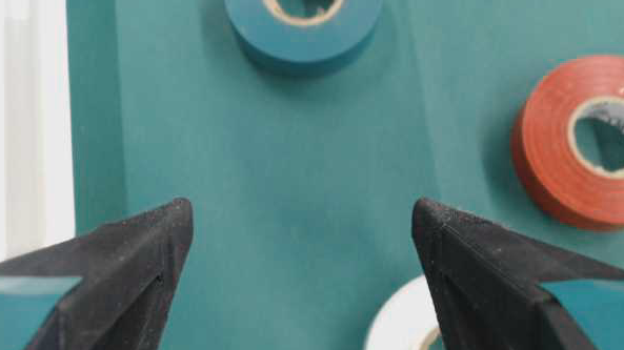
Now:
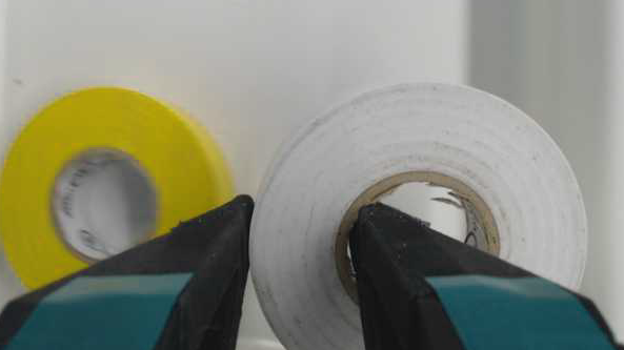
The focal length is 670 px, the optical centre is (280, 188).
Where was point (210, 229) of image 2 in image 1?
on the gripper
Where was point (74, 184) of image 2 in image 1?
out of view
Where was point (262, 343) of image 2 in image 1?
out of view
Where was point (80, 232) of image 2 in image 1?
out of view
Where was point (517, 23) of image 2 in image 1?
[32, 45]
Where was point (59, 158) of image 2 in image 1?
out of view
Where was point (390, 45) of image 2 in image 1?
out of view
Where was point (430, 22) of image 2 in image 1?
out of view
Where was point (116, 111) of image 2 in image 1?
out of view
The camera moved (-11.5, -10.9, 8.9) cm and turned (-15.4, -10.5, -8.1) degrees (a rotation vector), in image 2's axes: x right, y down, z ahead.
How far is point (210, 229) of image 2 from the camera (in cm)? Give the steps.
In image 1: it moves with the camera, so can't triangulate
Depth ≈ 12.5 cm
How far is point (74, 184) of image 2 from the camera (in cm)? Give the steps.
In image 1: out of view, so can't triangulate
Depth ≈ 21.8 cm
